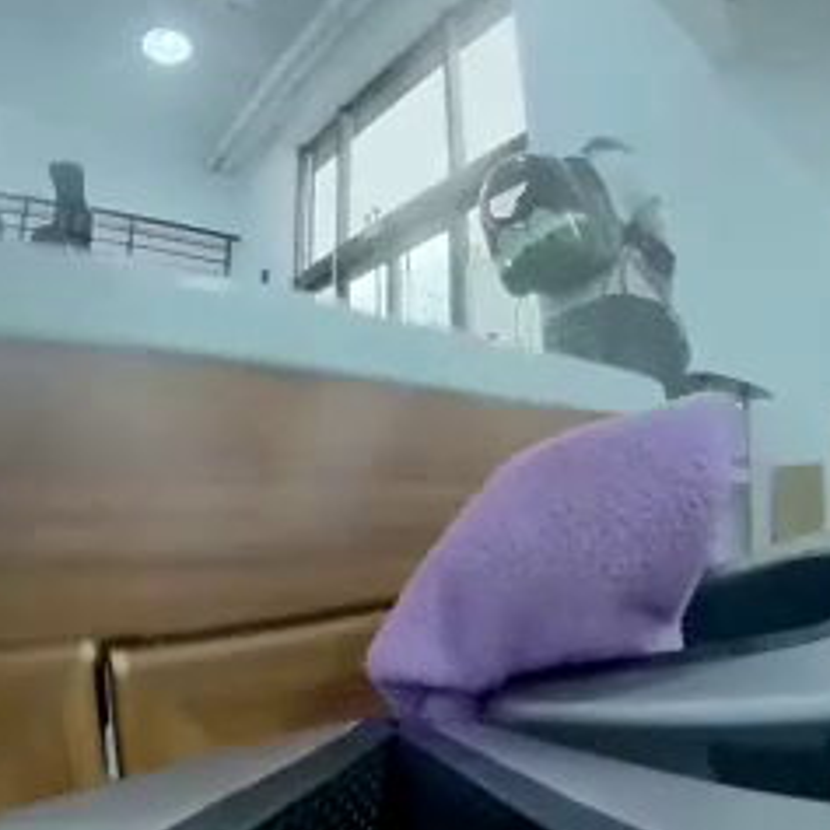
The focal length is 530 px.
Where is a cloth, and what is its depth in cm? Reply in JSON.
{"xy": [576, 555], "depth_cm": 10.4}
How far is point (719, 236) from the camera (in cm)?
188.4
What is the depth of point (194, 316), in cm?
14.0
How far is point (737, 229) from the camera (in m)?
1.824
